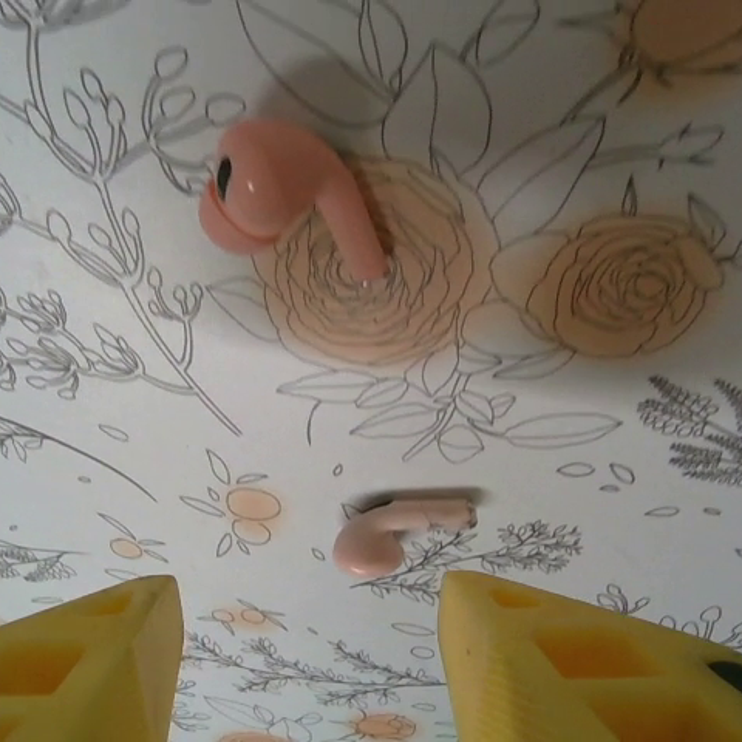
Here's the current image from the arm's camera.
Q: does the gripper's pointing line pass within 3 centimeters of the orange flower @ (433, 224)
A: Nope.
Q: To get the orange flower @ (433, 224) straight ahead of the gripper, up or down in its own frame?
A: Up.
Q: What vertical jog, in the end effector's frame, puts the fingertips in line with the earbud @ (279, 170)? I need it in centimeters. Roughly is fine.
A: Up 6 centimeters.
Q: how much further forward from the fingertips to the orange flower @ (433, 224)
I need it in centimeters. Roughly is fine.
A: 3 centimeters.
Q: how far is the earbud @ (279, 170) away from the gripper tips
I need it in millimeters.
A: 64 millimeters.
